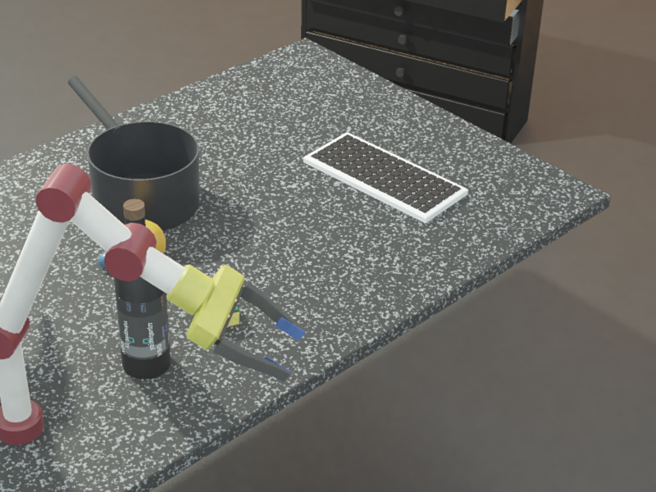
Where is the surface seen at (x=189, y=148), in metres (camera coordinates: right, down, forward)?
(-0.256, -0.181, 2.361)

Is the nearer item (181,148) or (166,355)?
(166,355)

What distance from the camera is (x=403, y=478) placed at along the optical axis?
2.660 m

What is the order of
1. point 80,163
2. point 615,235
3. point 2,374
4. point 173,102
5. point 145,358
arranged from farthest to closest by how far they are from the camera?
point 615,235 → point 173,102 → point 80,163 → point 145,358 → point 2,374

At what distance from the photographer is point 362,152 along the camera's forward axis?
8.177 feet

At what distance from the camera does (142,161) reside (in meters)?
2.421

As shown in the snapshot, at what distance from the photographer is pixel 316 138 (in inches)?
100.80

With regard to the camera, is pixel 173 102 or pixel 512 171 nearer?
pixel 512 171

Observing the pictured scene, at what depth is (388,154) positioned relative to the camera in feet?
8.161

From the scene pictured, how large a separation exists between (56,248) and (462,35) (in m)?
2.115

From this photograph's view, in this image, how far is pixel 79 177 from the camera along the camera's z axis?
5.253 ft

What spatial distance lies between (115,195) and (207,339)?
2.313 ft

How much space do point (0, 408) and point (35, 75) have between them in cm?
232.4

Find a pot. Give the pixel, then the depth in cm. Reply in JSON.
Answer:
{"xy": [143, 161], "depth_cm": 242.1}

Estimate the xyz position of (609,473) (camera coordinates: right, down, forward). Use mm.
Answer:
(593, 479, 2686)

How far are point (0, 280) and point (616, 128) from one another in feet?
7.308

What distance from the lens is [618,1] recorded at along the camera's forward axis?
4.547 meters

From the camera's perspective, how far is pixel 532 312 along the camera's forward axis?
3115 mm
